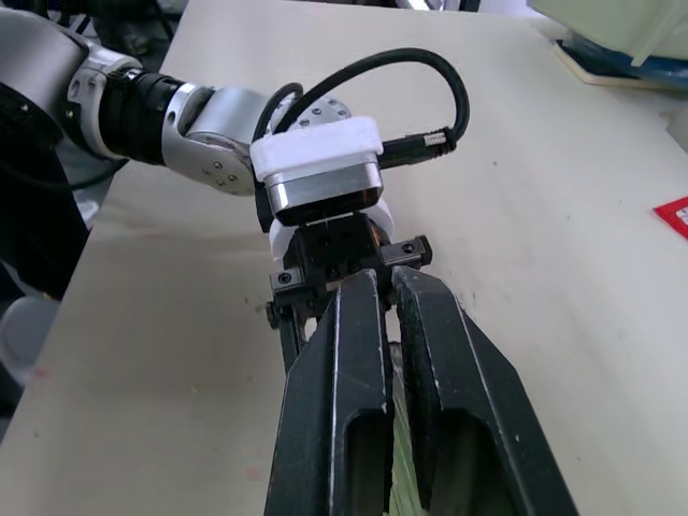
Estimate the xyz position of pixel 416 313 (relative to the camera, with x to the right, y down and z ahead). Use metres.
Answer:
(0.013, 0.010, 0.073)

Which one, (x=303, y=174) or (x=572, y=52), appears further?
(x=572, y=52)

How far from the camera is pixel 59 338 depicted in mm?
248

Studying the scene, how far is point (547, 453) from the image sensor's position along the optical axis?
55 millimetres

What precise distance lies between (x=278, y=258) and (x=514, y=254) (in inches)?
8.54

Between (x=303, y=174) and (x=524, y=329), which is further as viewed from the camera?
(x=524, y=329)

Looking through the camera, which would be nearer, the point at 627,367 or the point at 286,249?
the point at 286,249

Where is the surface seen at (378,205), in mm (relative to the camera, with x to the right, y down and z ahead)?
(18, -27, 218)

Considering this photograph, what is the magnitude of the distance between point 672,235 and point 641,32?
10.42 inches

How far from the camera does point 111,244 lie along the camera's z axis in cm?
29.6

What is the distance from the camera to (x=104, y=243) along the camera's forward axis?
296mm

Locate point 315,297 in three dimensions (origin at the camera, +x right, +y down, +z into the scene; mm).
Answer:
(-12, 17, 175)

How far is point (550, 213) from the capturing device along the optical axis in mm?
377

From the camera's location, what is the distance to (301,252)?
0.178m

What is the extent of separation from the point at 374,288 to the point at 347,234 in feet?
0.331

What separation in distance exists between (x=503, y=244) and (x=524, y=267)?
2.5cm

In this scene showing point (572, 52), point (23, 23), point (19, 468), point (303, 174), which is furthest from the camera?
point (572, 52)

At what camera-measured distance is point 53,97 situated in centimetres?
26.0

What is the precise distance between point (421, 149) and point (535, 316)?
178mm

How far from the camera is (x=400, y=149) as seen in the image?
0.176 m

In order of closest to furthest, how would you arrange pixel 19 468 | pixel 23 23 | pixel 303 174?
pixel 303 174 → pixel 19 468 → pixel 23 23

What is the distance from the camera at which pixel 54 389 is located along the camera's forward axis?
22.8cm

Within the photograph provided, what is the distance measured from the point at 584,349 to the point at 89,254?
344mm
